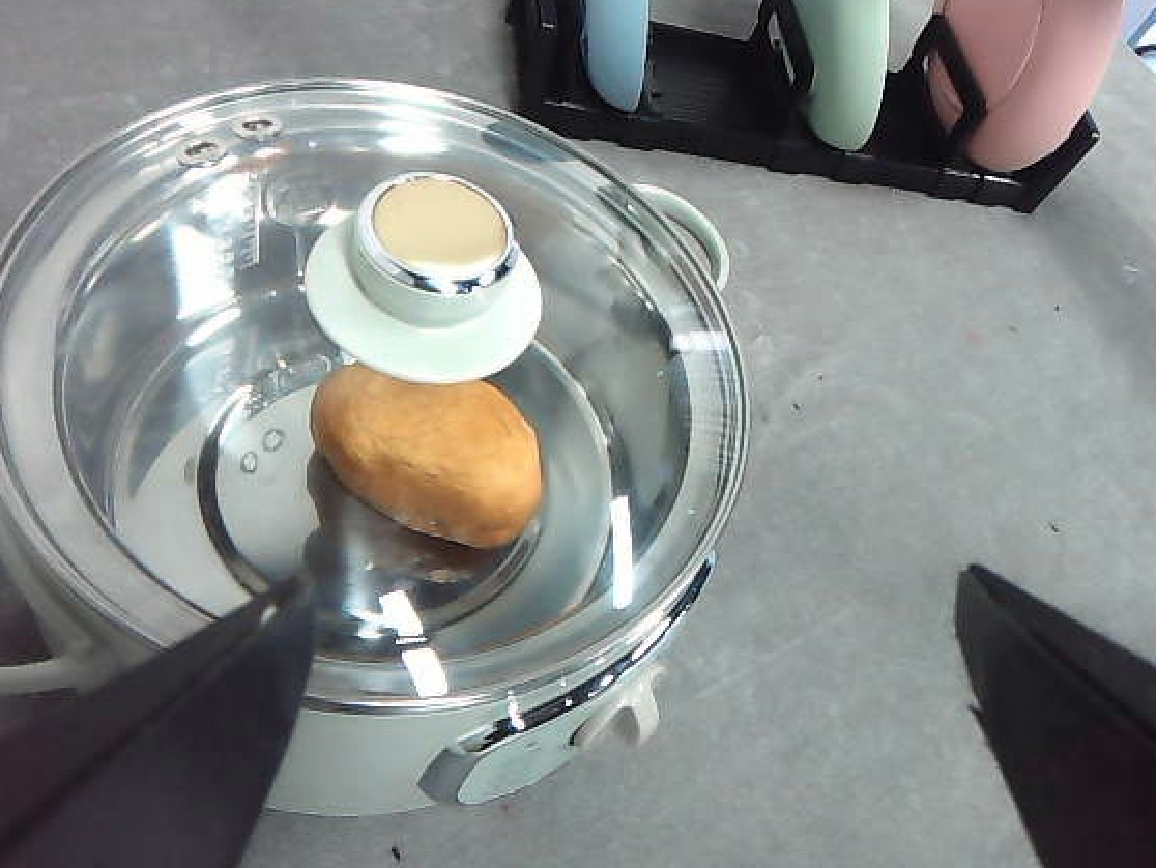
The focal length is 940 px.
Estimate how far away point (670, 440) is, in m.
0.374
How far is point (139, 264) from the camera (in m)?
0.328
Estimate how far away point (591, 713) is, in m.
0.302
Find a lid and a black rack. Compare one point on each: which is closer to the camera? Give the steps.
Lid: pixel (152, 349), depth ≈ 35.0 cm
Black rack: pixel (721, 96), depth ≈ 68.0 cm
Compare the depths: 35.0 < 68.0
Closer to the camera: lid
